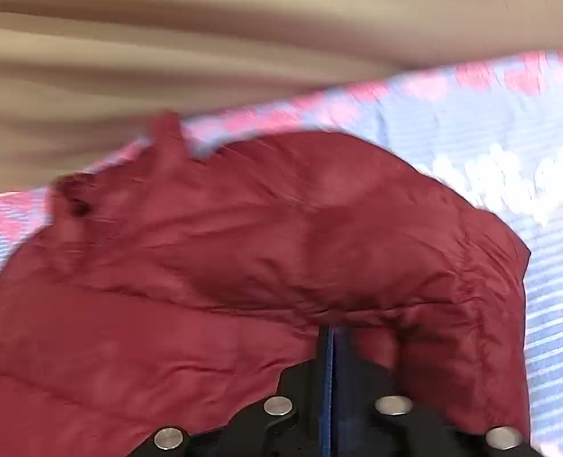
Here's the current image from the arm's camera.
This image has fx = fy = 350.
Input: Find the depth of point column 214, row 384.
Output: It's about 139 millimetres away.
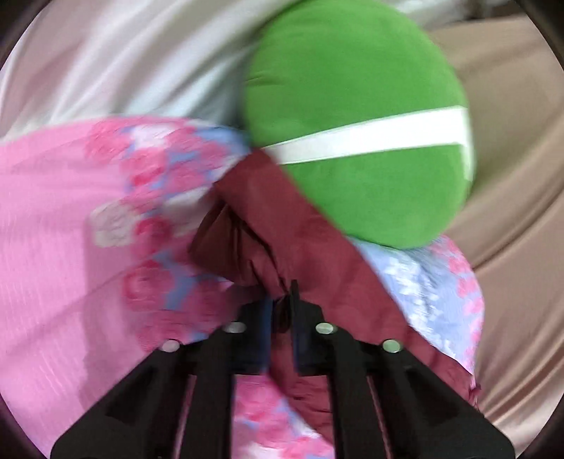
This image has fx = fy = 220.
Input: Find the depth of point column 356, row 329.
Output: It's about 138 millimetres away.
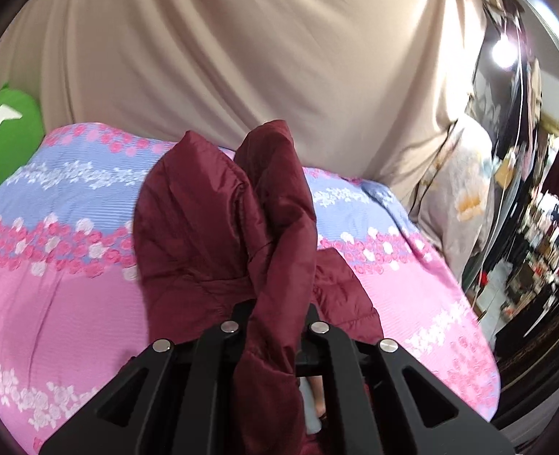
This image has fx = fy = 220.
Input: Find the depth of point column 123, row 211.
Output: It's about 347 millimetres away.
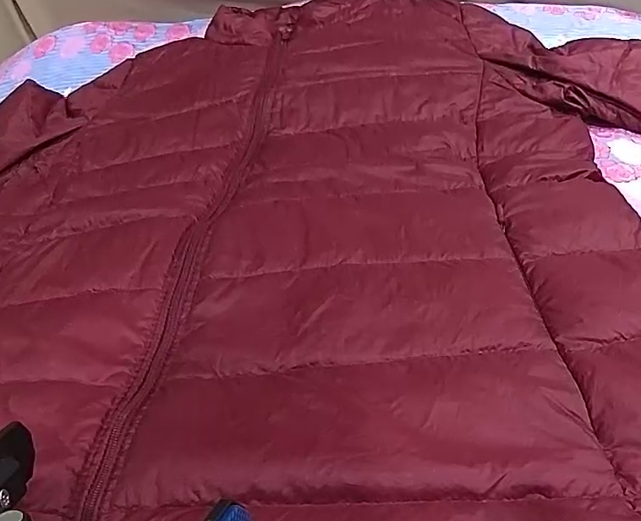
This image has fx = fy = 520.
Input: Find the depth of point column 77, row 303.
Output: It's about 261 millimetres away.
